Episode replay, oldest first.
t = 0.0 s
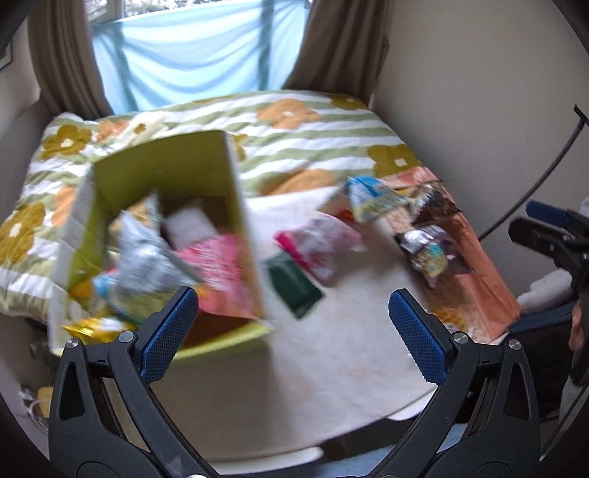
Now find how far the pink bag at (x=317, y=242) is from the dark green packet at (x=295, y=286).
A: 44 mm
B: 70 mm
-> B
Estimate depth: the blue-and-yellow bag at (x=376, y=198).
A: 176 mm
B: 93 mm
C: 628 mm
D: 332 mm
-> D
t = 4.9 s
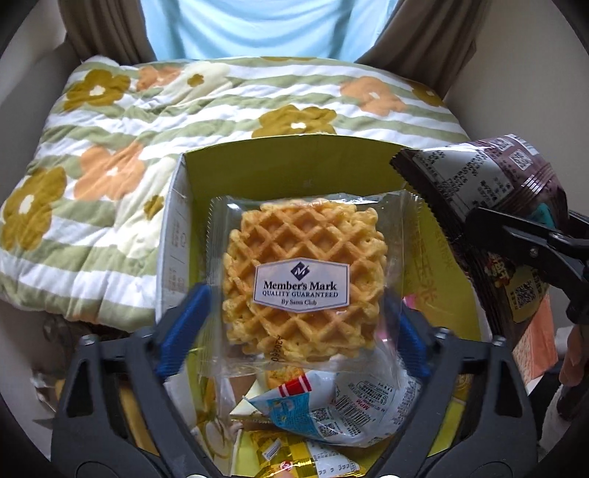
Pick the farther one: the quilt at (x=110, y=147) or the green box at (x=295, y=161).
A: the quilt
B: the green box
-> A
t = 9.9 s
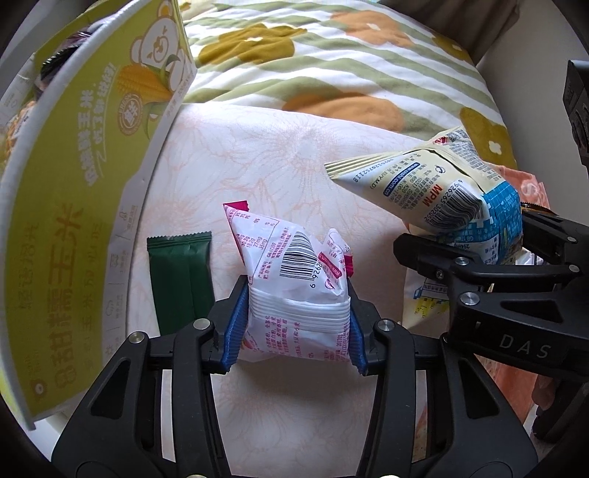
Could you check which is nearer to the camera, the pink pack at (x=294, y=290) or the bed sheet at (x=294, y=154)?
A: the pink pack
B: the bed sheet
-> A
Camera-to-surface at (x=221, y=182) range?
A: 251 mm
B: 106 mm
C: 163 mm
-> C
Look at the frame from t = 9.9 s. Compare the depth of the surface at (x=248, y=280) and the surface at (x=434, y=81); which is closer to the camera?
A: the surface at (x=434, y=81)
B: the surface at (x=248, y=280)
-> B
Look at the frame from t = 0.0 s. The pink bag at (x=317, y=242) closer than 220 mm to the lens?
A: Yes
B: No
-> B
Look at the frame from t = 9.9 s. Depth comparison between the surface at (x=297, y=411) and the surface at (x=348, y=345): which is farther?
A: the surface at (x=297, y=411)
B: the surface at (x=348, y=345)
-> A
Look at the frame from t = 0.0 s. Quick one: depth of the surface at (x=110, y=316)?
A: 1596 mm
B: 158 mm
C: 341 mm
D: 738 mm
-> B
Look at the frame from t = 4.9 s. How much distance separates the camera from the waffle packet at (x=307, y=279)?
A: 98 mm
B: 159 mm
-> A
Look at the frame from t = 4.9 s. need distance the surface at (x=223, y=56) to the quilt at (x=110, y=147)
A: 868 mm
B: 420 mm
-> A
